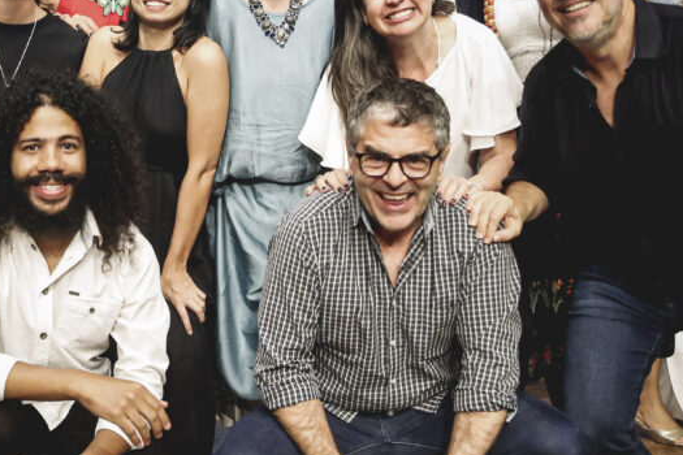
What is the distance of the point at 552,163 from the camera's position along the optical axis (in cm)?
225

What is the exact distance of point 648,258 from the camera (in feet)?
7.17

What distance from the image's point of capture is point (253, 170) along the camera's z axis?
7.78 feet

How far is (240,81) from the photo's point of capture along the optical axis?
2378mm

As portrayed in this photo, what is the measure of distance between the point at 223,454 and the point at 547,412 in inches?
27.8

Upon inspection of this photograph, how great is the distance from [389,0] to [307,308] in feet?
2.54

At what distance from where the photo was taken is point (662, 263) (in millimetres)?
2189

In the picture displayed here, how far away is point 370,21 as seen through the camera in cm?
226

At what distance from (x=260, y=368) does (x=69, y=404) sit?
47 cm

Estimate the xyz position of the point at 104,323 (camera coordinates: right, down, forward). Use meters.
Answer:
(-0.53, 0.22, 2.02)

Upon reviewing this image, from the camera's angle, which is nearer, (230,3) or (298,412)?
(298,412)

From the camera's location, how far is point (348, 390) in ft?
6.61

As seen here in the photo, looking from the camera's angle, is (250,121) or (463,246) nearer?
(463,246)

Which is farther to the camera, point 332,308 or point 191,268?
point 191,268

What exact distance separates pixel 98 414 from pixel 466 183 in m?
0.95

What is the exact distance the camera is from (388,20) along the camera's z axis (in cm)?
222

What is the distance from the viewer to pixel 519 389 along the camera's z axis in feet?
7.21

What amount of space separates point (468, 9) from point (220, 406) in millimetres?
1355

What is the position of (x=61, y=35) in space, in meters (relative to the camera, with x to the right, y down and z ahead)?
(-0.76, -0.52, 2.40)

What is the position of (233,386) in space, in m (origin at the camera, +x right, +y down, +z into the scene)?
(-0.28, 0.42, 2.38)

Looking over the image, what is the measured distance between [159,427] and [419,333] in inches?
23.2
